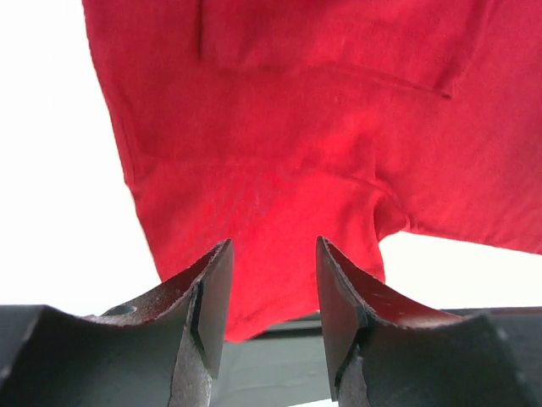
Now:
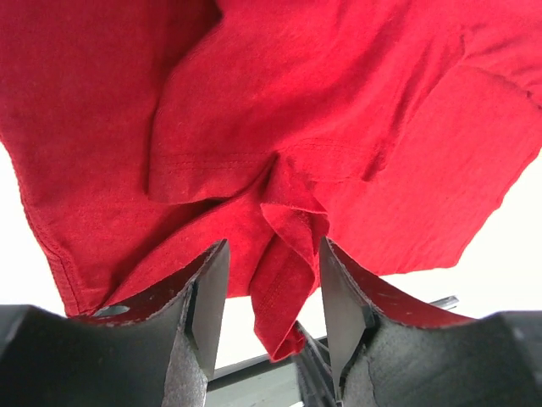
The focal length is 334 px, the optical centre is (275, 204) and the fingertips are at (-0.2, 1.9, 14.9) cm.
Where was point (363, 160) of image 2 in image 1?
[434, 65]
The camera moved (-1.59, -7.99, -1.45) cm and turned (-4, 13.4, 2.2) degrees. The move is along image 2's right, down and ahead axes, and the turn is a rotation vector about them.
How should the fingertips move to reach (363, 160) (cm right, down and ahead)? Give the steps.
Same point in image 1: (434, 65)
Lens distortion: small
With the camera's turn undone = (434, 65) rotated by (4, -13.4, -2.2) degrees = (344, 44)
Shift in y = 44 - 160 = -116 px
Pixels from centre = 44 - 204 = -160 px
Depth = (focal length * move down - pixels from centre * move ahead) / shift = (334 * (-7.99) - (-160) * (-1.45)) / (-116) = (-2668.66 - 232) / (-116) = -2900.66 / (-116) = 25.0 cm
Right of the camera = (x - centre x) * depth / focal length = (363 - 275) * 25.0 / 334 = 6.6 cm
Down from the camera = (y - centre y) * depth / focal length = (160 - 204) * 25.0 / 334 = -3.3 cm
Offset = (right, down, depth) - fingertips = (6.6, -3.3, 25.0) - (-0.2, 1.9, 14.9) = (6.8, -5.2, 10.1) cm
Between the fingers? no
